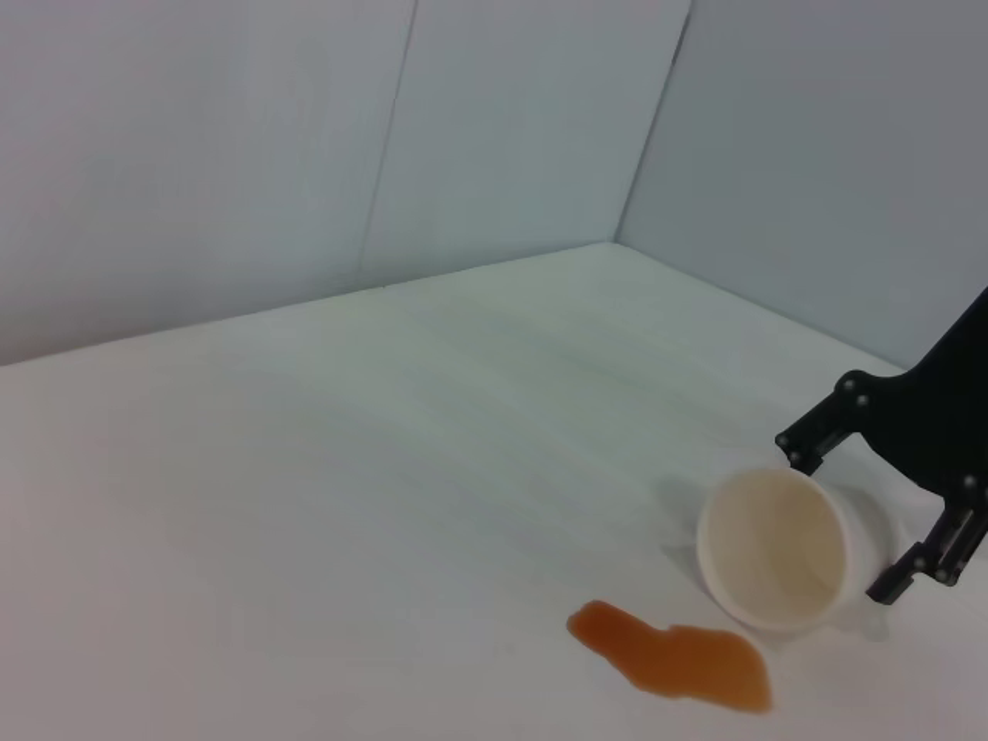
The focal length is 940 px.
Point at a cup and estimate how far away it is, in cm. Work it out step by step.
Location: (791, 548)
Opposite edges: (763, 628), (816, 481)
Size in the image = sqrt((816 - 763)^2 + (628 - 481)^2) = 156 px
Actual size ≈ 6.9 cm
Depth = focal length * actual size / size in the image = 940 * 6.9 / 156 = 41.6 cm
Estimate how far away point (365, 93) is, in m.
0.579
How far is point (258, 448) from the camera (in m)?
0.427
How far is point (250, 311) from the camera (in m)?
0.586
